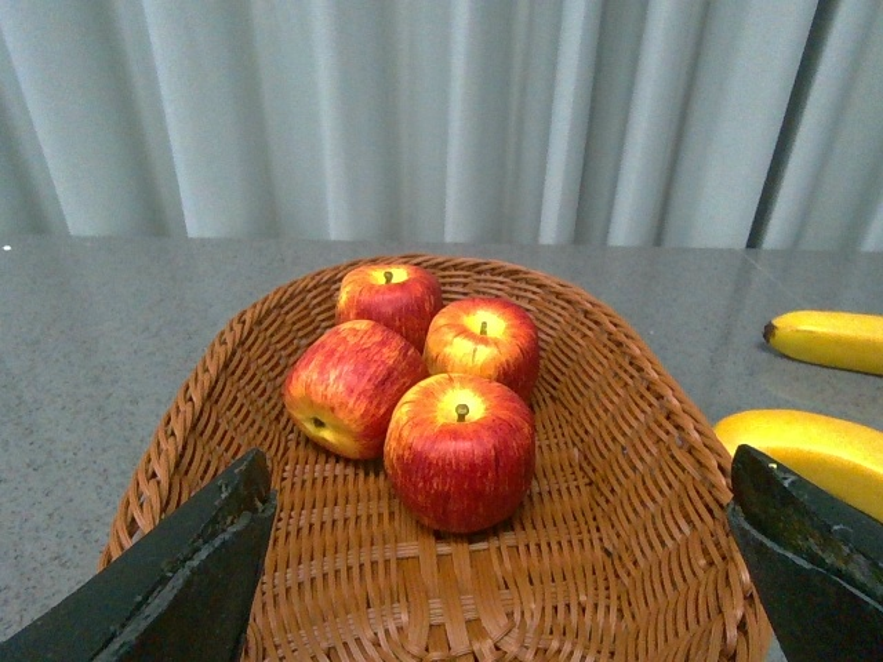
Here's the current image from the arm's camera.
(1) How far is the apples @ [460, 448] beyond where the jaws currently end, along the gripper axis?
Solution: ~3.7 inches
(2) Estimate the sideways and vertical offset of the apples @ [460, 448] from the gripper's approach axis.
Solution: 0.1 inches to the left, 3.3 inches down
